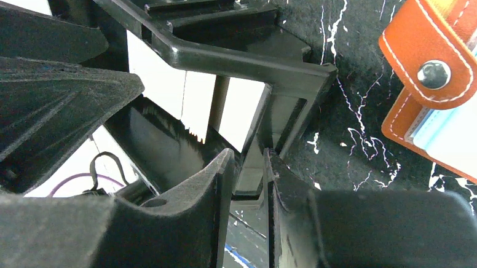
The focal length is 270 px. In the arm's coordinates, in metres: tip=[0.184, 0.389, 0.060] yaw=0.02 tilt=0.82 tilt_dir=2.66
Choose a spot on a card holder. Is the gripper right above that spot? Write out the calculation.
Card holder: at (440, 23)
Where the gripper would land: (248, 154)
Gap right in the image ≈ 0.071 m
Gap up in the image ≈ 0.076 m
Image right, in the arm's axes = (cos(yaw), sin(yaw)) = (cos(0.02), sin(0.02)) = (1.000, 0.020)
Image up, in the arm's axes = (-sin(yaw), cos(yaw)) = (-0.020, 1.000)
Move = gap right * image right + gap up * image up = 0.071 * (1.000, 0.020) + 0.076 * (-0.020, 1.000) = (0.069, 0.077) m
Target = tip + move = (0.184, 0.389) + (0.069, 0.077) = (0.253, 0.466) m
Length of the move = sqrt(0.069^2 + 0.077^2) = 0.103 m
Lined up (within 0.02 m)? 0.103 >= 0.02, so no
